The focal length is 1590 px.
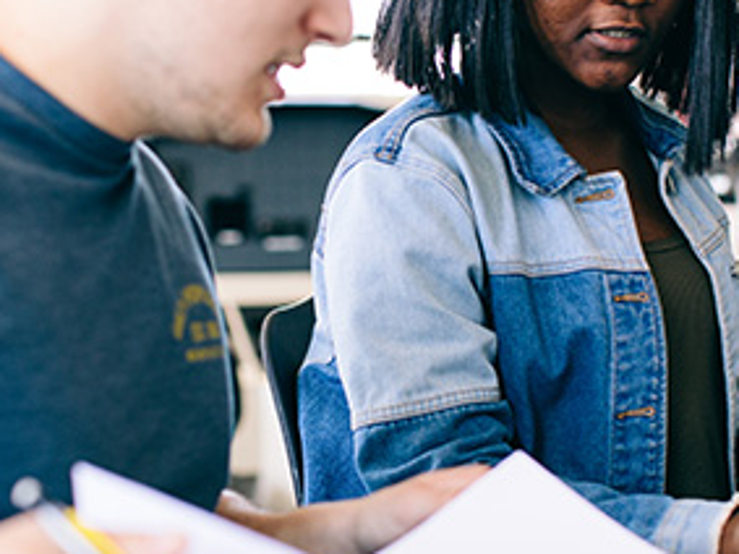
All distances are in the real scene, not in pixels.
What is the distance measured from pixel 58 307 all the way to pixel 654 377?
66 cm

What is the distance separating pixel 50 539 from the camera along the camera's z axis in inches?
22.6

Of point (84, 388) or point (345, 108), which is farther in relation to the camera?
point (345, 108)

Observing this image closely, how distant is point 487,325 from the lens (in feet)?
4.29

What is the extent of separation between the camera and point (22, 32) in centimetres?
88

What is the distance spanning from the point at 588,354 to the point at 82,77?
593 millimetres

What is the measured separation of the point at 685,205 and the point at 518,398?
33 centimetres

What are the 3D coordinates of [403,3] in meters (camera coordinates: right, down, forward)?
(0.03, -0.24, 1.39)

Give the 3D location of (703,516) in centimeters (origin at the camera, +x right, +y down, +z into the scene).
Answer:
(23, 16, 111)

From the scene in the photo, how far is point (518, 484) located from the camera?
2.65 feet

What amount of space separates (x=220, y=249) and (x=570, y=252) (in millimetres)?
3545

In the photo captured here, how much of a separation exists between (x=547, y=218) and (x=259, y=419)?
3.52m

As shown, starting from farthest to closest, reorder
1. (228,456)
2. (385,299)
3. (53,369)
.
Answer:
(385,299)
(228,456)
(53,369)

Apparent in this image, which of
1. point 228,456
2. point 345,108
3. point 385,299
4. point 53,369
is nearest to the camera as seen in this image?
point 53,369

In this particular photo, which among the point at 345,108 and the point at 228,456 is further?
the point at 345,108

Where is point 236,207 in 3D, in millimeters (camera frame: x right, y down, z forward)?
(-411, -213, 4895)

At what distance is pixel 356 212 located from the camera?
1283mm

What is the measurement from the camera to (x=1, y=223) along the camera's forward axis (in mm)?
807

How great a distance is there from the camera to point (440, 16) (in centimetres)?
136

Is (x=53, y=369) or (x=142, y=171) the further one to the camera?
(x=142, y=171)

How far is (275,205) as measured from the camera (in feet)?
16.2

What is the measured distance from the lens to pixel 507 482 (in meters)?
0.81

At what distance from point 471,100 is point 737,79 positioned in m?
0.32
